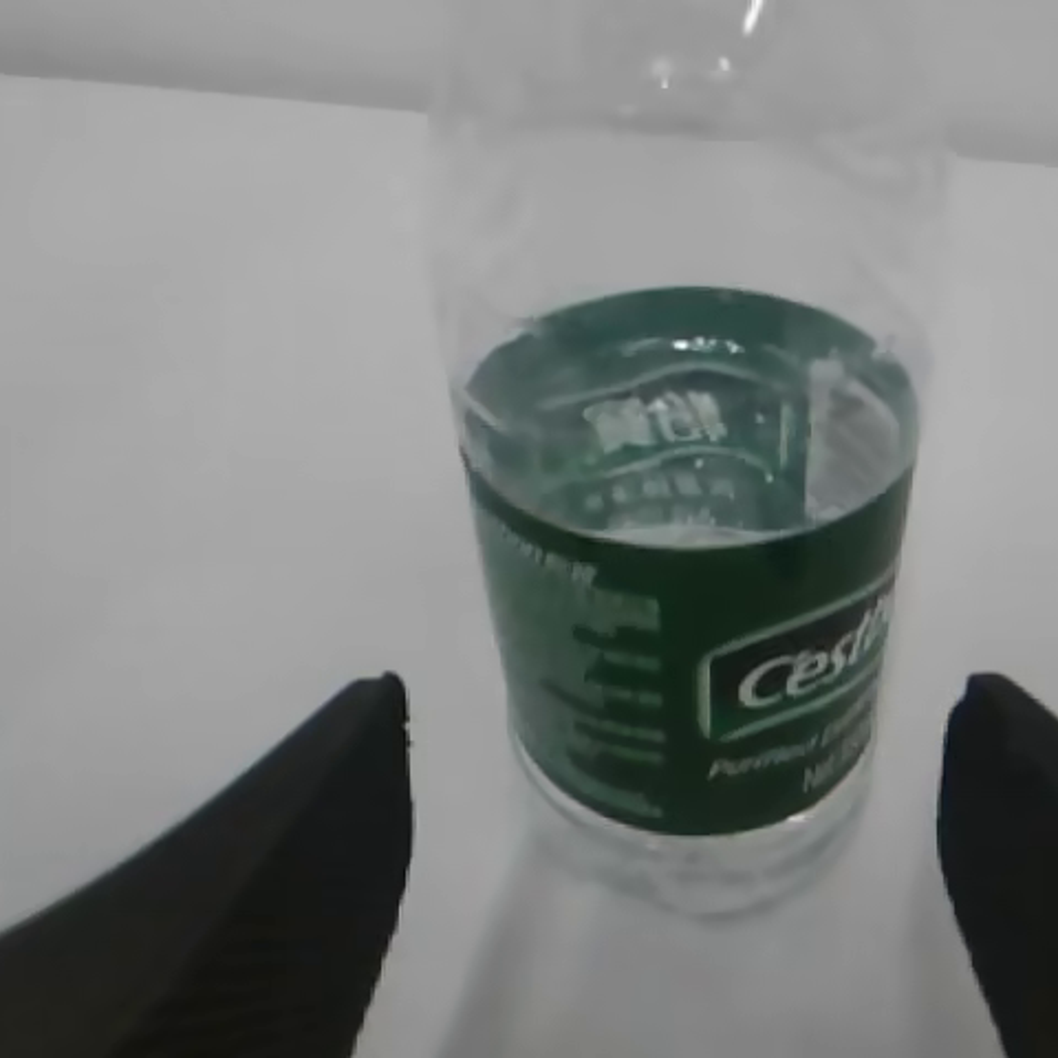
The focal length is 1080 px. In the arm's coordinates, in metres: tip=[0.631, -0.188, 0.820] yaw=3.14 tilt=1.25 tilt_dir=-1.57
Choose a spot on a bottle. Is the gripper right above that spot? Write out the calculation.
Bottle: pixel (682, 188)
Spot straight below the gripper: (673, 976)
Error right in the picture ≈ 0.010 m
Error up in the picture ≈ 0.288 m
Picture right, in the arm's axes = (cos(yaw), sin(yaw)) = (cos(3.14), sin(3.14)) = (-1.000, 0.002)
Picture up, in the arm's axes = (-sin(yaw), cos(yaw)) = (-0.002, -1.000)
Move = error right · picture right + error up · picture up = 0.010 · (-1.000, 0.002) + 0.288 · (-0.002, -1.000) = (-0.011, -0.288) m
Goal = tip + move = (0.631, -0.188) + (-0.011, -0.288) = (0.620, -0.476) m
Distance to move = √((-0.011)² + (-0.288)²) = 0.288 m
Lined up (within 0.02 m)? 0.288 ≥ 0.02, so no
